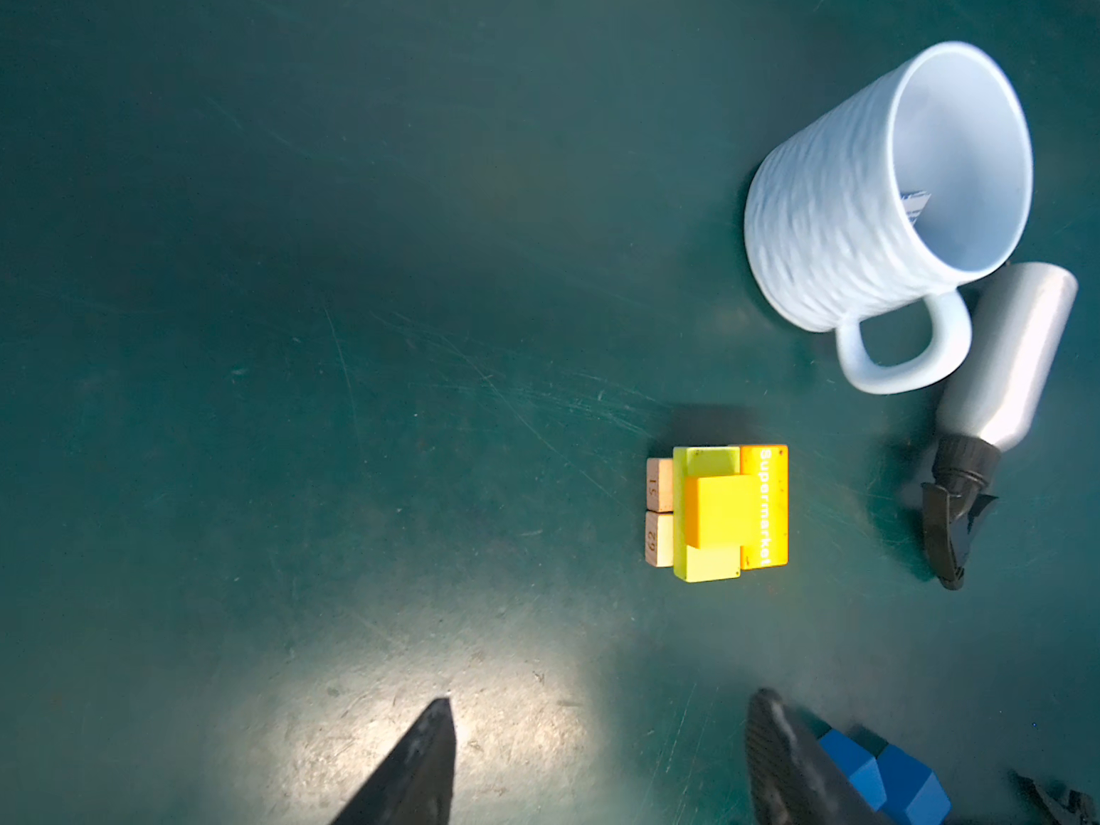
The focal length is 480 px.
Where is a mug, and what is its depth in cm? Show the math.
Location: (928, 133)
Opposite edges: (834, 109), (965, 306)
Apparent size = sqrt((965 - 834)^2 + (306 - 109)^2) = 237 px
Real size ≈ 10.2 cm
Depth = focal length * real size / apparent size = 480 * 10.2 / 237 = 20.7 cm
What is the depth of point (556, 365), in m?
0.229
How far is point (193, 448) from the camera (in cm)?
18.1
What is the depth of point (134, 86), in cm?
17.3
